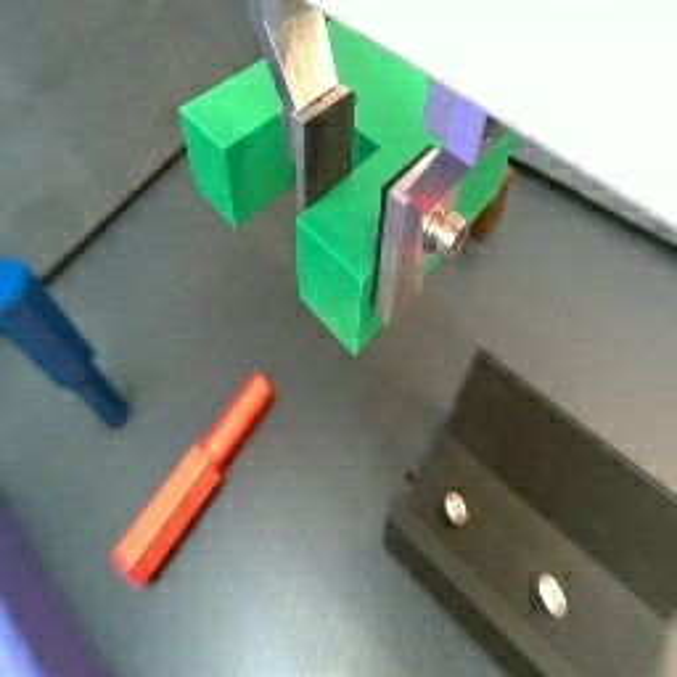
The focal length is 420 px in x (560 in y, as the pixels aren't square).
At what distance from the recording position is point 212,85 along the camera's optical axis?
35.8 centimetres

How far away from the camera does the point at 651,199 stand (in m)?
0.062

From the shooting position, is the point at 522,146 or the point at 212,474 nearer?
the point at 212,474

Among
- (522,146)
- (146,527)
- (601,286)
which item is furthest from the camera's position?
(522,146)

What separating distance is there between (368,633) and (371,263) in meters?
0.141

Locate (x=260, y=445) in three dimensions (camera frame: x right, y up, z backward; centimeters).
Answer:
(-4.1, -4.6, -24.2)

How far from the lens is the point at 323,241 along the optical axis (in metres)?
0.140

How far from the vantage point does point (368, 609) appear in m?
0.204

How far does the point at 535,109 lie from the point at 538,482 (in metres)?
0.177

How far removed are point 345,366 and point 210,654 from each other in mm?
137

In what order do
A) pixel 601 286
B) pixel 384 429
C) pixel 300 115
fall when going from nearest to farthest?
pixel 300 115 < pixel 384 429 < pixel 601 286

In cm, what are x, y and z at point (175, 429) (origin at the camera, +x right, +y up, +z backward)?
(-9.4, -4.0, -25.0)

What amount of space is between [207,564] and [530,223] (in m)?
0.269

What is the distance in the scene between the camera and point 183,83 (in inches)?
13.57

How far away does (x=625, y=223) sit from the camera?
0.288m

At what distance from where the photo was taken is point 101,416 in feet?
0.791

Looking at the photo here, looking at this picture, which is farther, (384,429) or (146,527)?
(384,429)

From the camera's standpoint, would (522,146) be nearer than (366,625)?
No

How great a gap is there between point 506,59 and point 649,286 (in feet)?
0.880

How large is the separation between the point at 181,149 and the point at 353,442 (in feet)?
0.799

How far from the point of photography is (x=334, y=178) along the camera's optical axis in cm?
15.6

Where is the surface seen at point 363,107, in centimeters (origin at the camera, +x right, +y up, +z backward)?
(1.4, 7.6, -17.9)

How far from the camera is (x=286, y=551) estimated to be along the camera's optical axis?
0.714 feet
